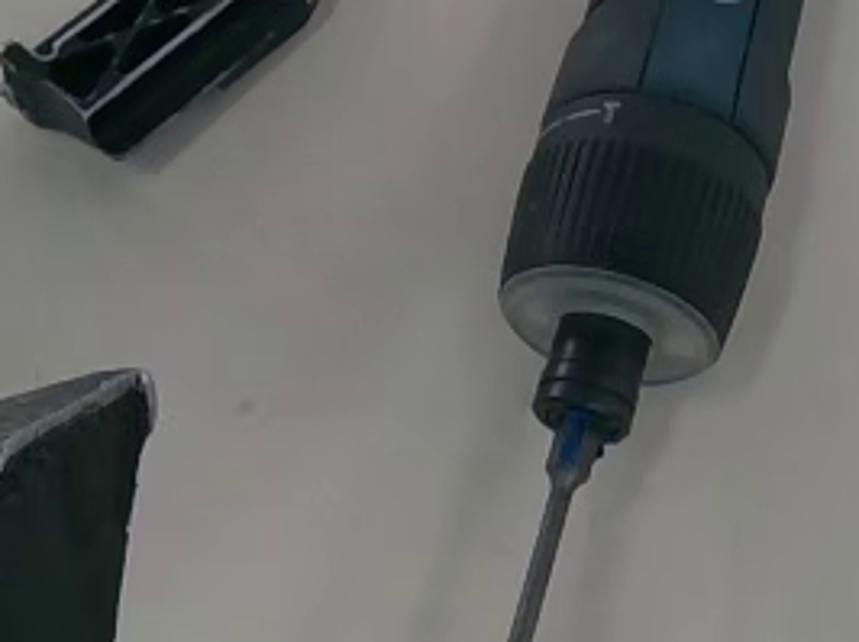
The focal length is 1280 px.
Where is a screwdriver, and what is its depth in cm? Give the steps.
Position in the image: (634, 230)
Edge pixels: (507, 244), (736, 313)
Apparent size = √((736 - 507)² + (313 - 244)²) = 239 px
True size ≈ 3.6 cm
Depth = focal length × true size / apparent size = 1280 × 3.6 / 239 = 19.3 cm
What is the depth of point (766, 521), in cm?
18.9
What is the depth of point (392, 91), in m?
0.225
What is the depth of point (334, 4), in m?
0.233
